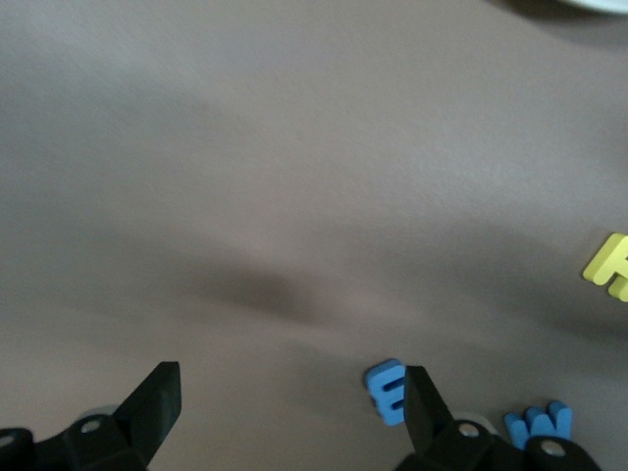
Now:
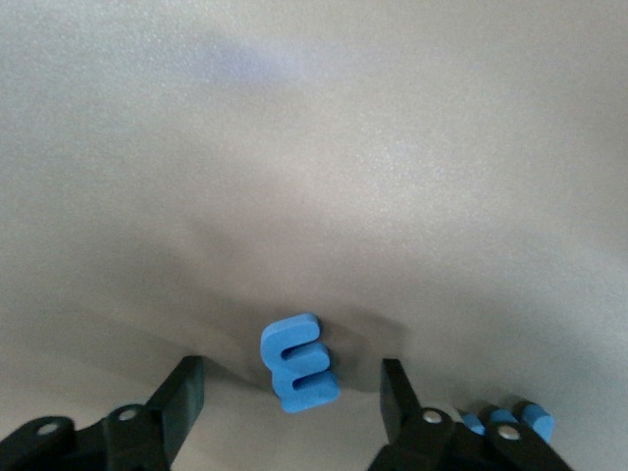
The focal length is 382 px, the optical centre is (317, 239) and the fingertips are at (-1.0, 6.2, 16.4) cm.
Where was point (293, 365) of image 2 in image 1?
[391, 394]
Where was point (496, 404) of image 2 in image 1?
[527, 403]
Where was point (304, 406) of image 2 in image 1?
[399, 420]
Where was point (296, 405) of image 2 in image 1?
[394, 420]
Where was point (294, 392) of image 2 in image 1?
[393, 412]
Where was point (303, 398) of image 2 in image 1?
[399, 415]
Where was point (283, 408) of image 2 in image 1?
[384, 422]
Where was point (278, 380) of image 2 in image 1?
[381, 405]
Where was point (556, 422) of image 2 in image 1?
[574, 411]
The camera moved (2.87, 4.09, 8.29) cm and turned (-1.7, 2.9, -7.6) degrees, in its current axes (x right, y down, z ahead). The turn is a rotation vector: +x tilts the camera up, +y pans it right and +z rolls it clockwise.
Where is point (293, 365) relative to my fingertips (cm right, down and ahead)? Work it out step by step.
In image 1: (391, 394)
Lens distortion: small
Without the rotation = (391, 394) rotated by (1.7, -2.9, 7.6) degrees = (350, 387)
Disparity in x = 350 − 293 = 57 px
Pixels from centre = 350 − 317 = 33 px
Depth = (focal length × move right − pixels from centre × move ahead) ÷ disparity = (382 × 2.87 − 33 × 8.29) ÷ 57 = (1096.34 − 273.57) ÷ 57 = 822.77 ÷ 57 = 14.4 cm
Right of the camera = (x − centre x) × depth ÷ focal length = (293 − 317) × 14.4 ÷ 382 = -0.9 cm
Down from the camera = (y − centre y) × depth ÷ focal length = (365 − 239) × 14.4 ÷ 382 = 4.7 cm
From the fingertips = (right, down, depth) − fingertips = (-0.9, 4.7, 14.4) − (-1.0, 6.2, 16.4) = (0.1, -1.5, -2.0) cm
Between the fingers? maybe
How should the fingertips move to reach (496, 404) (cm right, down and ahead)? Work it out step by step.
In image 1: (527, 403)
Lens distortion: small, but the shift is too small to rely on once the turn is undone
Depth ≈ 16.7 cm
Right of the camera = (x − centre x) × depth ÷ focal length = (496 − 317) × 16.7 ÷ 382 = 7.8 cm
Down from the camera = (y − centre y) × depth ÷ focal length = (404 − 239) × 16.7 ÷ 382 = 7.2 cm
From the fingertips = (right, down, depth) − fingertips = (7.8, 7.2, 16.7) − (-1.0, 6.2, 16.4) = (8.8, 1.0, 0.3) cm
Between the fingers? no
